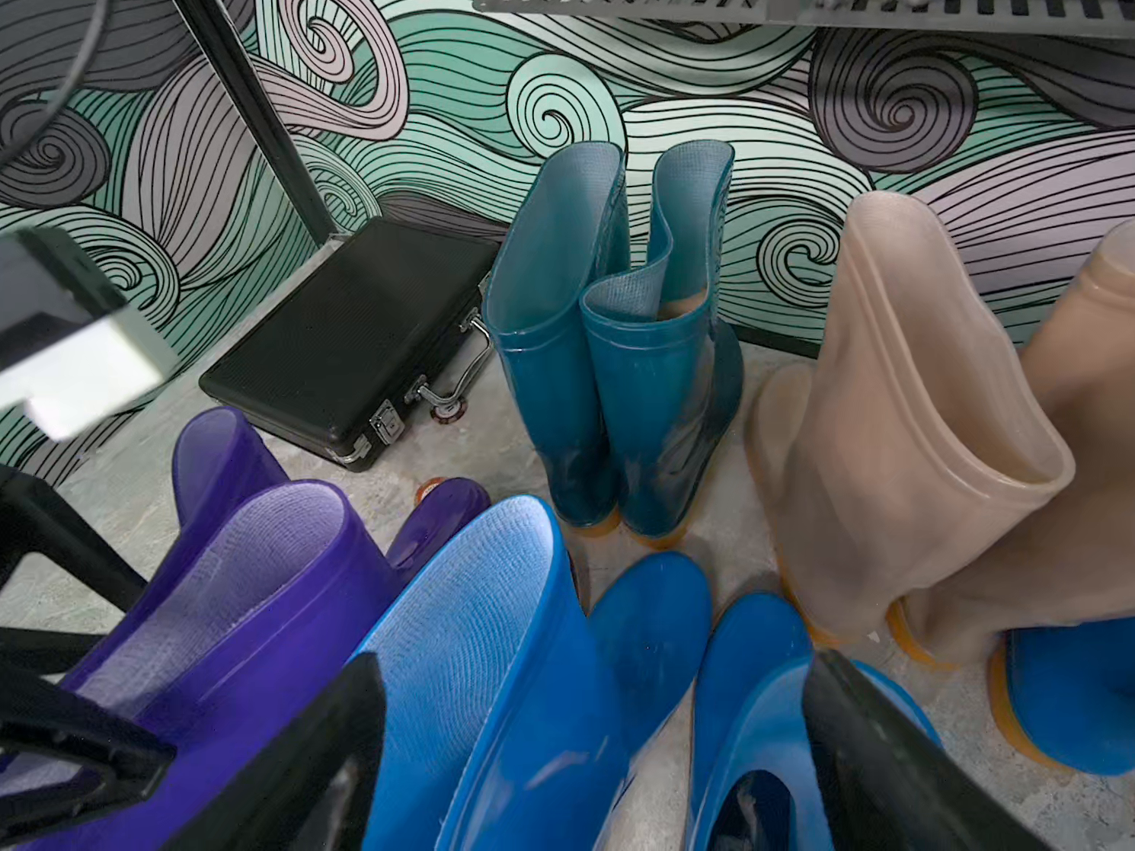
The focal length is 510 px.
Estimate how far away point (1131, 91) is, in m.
0.348
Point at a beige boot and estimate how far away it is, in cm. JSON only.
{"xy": [903, 443], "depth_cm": 21.2}
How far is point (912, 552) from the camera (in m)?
0.235
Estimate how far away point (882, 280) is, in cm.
23.8
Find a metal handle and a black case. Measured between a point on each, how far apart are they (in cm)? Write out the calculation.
Metal handle: at (446, 404), depth ≈ 55.2 cm
Black case: at (320, 372), depth ≈ 51.9 cm
Difference across the image ≈ 12.4 cm
Depth difference = 55.2 - 51.9 = 3.3 cm
Straight-line distance = √(difference across the image² + depth difference²) = √(12.4² + 3.3²) = 12.8 cm
